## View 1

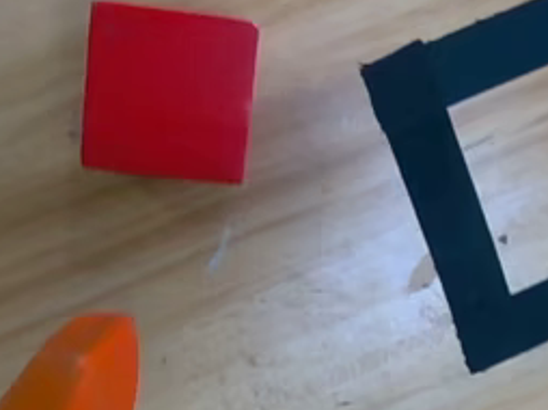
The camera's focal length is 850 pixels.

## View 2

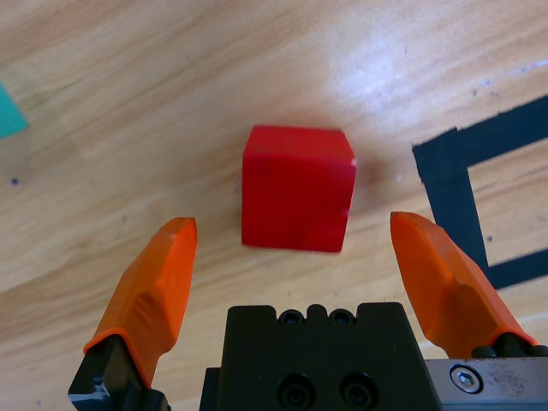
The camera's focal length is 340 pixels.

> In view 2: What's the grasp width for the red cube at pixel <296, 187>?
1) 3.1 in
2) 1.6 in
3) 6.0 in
2
